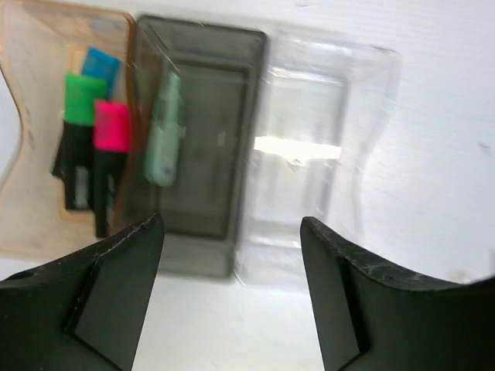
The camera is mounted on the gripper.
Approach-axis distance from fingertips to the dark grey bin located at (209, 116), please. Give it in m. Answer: 0.121 metres more.
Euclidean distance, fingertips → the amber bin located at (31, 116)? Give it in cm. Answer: 20.6 centimetres in a straight line.
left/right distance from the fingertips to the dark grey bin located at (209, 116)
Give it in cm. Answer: My estimate is 2.1 centimetres to the left.
